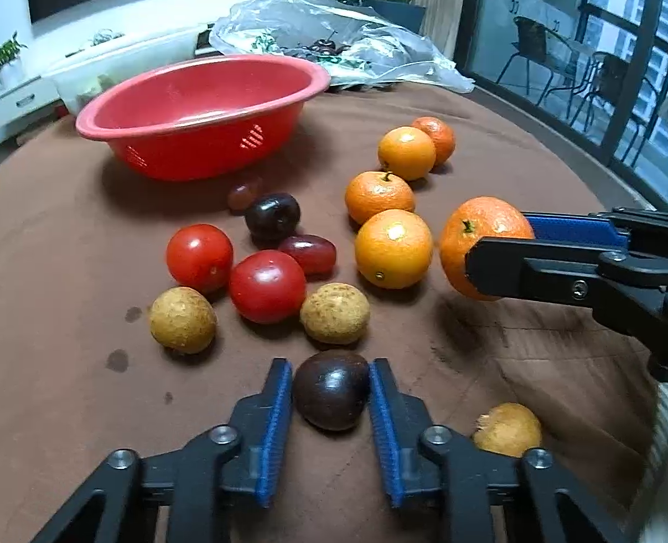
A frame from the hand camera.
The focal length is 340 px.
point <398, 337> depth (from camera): 5.8 in
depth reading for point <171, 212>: 7.8 in
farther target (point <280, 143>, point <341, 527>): Point <280, 143>
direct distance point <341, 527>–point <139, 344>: 4.5 in
